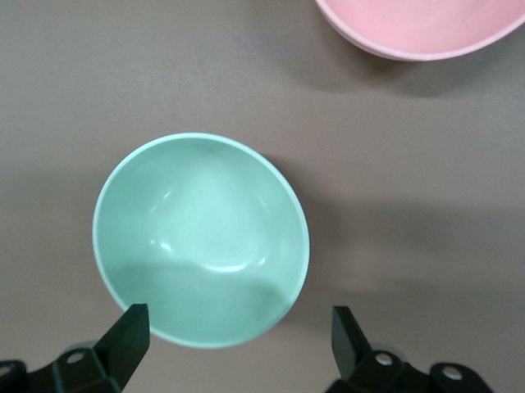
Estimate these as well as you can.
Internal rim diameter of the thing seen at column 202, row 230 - 128 mm
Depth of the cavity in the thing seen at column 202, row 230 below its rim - 48 mm
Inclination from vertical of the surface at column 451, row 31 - 41°
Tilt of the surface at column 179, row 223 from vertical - 65°
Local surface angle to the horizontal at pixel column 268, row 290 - 59°
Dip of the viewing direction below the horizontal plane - 79°
